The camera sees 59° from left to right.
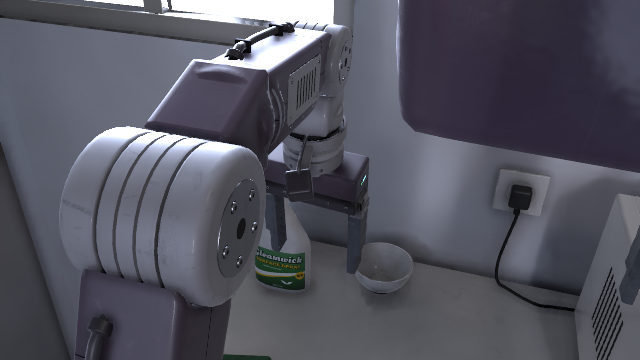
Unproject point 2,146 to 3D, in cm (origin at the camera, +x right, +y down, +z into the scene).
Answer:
(-76.1, -8.0, 134.4)

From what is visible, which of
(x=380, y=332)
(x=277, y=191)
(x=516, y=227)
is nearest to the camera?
(x=277, y=191)

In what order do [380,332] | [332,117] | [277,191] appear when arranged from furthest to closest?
[380,332], [277,191], [332,117]

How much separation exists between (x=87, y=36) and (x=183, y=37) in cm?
20.8

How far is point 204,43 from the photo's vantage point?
40.84 inches

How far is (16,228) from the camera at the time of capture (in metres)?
1.435

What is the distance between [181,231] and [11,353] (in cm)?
150.8

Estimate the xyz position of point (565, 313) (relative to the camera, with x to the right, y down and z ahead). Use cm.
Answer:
(44.7, 24.3, 102.2)

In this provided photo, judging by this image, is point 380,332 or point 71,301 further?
point 71,301

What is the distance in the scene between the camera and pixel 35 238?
1489mm

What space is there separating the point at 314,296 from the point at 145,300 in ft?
2.570

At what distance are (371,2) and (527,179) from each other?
404mm

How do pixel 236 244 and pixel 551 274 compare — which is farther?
pixel 551 274

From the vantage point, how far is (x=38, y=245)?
150.1 centimetres

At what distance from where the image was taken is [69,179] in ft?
0.933

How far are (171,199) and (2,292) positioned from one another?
1.399 metres

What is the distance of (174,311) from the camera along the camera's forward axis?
11.05 inches

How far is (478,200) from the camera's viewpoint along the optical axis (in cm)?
103.4

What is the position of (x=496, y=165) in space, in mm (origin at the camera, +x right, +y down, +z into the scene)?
(311, -26, 988)

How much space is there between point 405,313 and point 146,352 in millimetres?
782

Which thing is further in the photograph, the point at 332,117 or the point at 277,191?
the point at 277,191

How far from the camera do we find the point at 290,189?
506 mm

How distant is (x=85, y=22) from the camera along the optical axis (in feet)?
3.630
